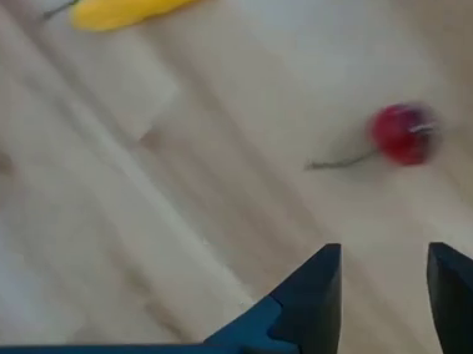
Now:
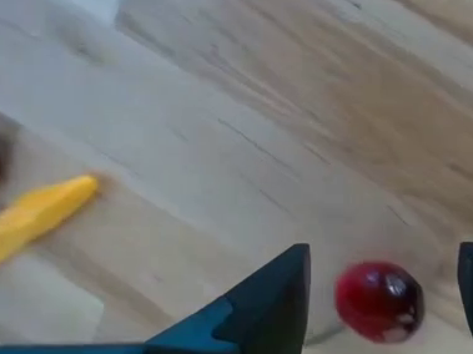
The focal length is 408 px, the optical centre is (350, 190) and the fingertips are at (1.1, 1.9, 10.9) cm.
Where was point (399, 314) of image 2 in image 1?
[414, 147]
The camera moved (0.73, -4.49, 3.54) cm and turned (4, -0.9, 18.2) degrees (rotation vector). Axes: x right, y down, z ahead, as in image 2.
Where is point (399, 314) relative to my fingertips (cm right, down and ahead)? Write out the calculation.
Same point in image 1: (414, 147)
Lens distortion: small
Corrected for the turn = (414, 147) rotated by (-4, 0.9, -18.2) degrees = (408, 156)
Disparity in y = 156 - 314 = -158 px
Pixels from centre = 156 - 190 = -34 px
Depth = (focal length * move down - pixels from centre * move ahead) / disparity = (408 * (-4.49) - (-34) * 3.54) / (-158) = (-1831.92 - (-120.36)) / (-158) = -1711.56 / (-158) = 10.8 cm
Right of the camera = (x - centre x) * depth / focal length = (399 - 350) * 10.8 / 408 = 1.3 cm
Down from the camera = (y - centre y) * depth / focal length = (314 - 190) * 10.8 / 408 = 3.3 cm
Offset = (right, down, depth) - fingertips = (1.3, 3.3, 10.8) - (1.1, 1.9, 10.9) = (0.2, 1.4, -0.1) cm
Is that point where the fingertips would close? maybe
